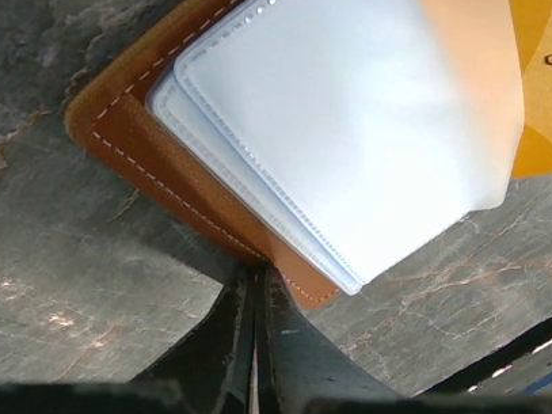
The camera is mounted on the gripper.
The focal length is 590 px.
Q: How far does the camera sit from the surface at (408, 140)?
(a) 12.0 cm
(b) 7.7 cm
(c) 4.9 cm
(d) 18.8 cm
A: (a)
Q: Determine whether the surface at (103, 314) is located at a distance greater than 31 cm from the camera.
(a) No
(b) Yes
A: (a)
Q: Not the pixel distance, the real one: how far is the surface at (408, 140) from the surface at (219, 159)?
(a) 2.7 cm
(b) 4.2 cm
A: (b)
